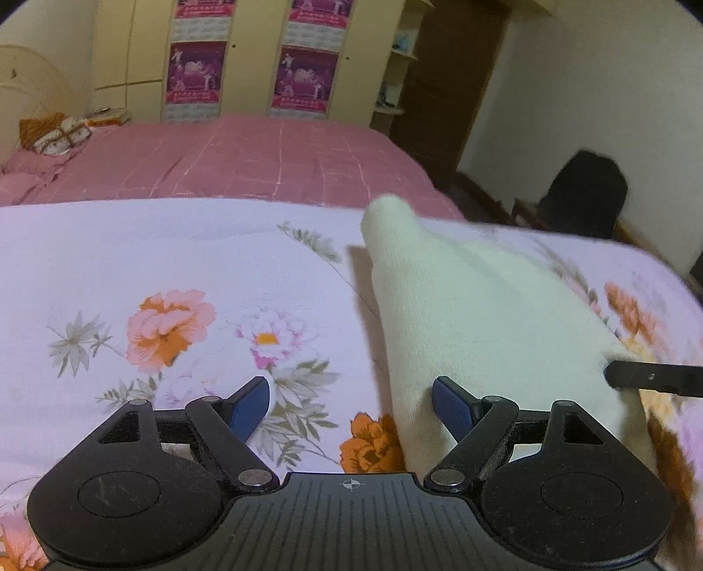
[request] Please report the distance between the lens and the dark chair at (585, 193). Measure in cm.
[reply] About 157.8 cm.
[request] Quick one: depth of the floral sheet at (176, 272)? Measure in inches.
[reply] About 7.9 in.
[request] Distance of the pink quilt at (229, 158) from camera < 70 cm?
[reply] Nope.
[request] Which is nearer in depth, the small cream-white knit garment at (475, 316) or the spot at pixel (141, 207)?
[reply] The small cream-white knit garment at (475, 316).
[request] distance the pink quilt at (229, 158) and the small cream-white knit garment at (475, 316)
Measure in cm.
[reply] About 103.3 cm.
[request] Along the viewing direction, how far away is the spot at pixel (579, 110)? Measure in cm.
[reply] About 159.2 cm.
